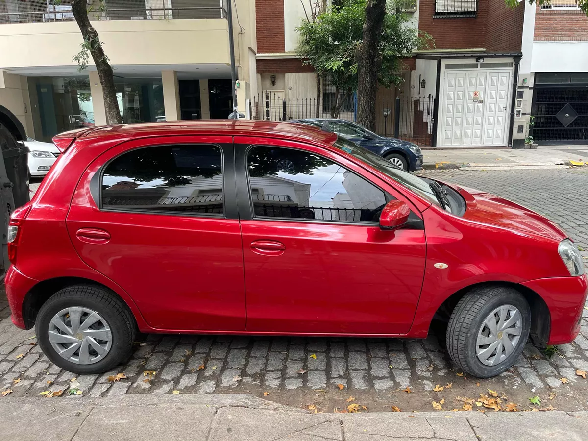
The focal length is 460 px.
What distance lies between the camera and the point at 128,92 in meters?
20.0

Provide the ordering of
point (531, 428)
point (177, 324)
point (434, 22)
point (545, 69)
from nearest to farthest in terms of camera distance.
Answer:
point (531, 428) → point (177, 324) → point (545, 69) → point (434, 22)

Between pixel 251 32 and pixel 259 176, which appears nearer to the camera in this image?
pixel 259 176

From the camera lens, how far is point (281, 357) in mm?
3668

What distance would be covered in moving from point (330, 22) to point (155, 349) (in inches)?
653

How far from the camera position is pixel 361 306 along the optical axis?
323cm

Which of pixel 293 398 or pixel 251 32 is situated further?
pixel 251 32

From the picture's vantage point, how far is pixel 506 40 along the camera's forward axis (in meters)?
17.8

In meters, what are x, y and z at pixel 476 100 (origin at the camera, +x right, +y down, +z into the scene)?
(6.73, -4.42, 17.11)

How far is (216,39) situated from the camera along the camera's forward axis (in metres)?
14.6

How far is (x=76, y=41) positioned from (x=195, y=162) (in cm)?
1398

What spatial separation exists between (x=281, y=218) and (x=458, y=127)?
16028 millimetres

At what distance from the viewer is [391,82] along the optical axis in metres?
19.0

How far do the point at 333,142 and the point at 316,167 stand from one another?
347 mm

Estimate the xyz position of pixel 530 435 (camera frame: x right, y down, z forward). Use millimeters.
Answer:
(1373, 1245, 2689)

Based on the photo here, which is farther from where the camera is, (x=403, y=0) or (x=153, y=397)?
(x=403, y=0)

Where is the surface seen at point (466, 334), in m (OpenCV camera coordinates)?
(1.18, 0.78, 3.18)

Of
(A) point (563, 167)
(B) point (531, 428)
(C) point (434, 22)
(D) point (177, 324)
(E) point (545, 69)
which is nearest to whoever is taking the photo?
(B) point (531, 428)

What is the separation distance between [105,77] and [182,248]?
10.1m

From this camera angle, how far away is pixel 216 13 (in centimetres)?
1533

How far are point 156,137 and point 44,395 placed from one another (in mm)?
1959

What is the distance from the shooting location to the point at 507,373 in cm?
341

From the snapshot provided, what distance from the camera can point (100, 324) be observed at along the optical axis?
335 centimetres
